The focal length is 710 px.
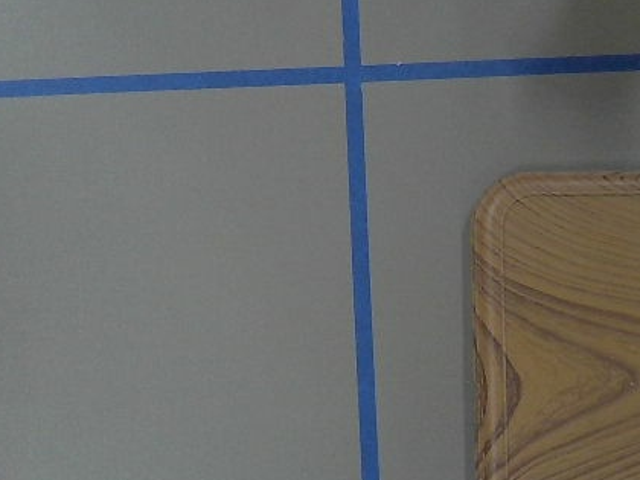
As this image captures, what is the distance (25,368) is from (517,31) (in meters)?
0.347

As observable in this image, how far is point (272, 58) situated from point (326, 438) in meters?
0.223

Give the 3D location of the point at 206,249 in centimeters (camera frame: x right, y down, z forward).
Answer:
(-6.6, 0.5, 41.2)

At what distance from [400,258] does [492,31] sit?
14.4 cm

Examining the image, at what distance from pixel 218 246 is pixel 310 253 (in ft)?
0.175

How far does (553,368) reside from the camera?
0.391m

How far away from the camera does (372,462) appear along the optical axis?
1.331 feet

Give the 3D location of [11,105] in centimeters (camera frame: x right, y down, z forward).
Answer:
(-18.1, -7.9, 41.6)

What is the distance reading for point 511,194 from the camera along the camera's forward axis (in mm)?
396

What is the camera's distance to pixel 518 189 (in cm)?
39.6

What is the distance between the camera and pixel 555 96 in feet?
1.349

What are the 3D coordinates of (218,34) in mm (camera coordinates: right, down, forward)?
(-60, -121, 416)

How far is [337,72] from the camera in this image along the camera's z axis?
0.414 metres

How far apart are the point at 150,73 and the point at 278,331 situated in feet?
0.552

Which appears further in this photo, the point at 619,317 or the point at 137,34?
the point at 137,34

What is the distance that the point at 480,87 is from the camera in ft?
1.352

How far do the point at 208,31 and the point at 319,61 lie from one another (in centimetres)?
6.8

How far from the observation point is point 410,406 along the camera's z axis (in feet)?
1.333

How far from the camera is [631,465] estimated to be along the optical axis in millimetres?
388
